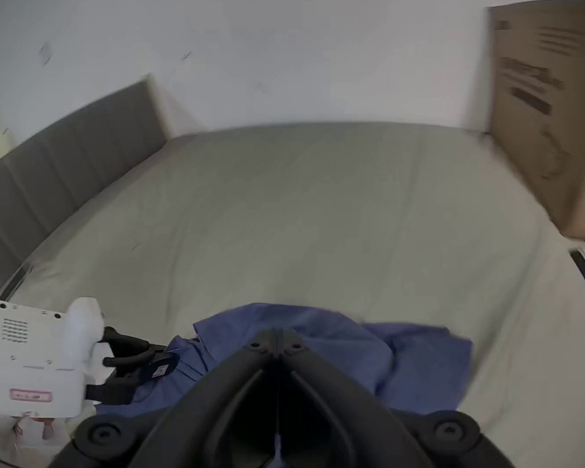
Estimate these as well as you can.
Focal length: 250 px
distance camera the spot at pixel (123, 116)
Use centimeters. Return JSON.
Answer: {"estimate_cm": 83.6}
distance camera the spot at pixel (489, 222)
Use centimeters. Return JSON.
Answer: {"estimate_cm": 39.7}
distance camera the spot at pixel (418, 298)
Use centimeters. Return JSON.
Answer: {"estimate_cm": 31.5}
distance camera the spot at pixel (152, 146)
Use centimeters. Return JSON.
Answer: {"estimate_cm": 102.2}
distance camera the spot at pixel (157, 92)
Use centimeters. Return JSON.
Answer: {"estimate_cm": 99.6}
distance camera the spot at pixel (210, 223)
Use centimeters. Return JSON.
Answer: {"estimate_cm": 50.7}
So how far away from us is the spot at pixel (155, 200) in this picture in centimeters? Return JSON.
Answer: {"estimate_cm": 63.3}
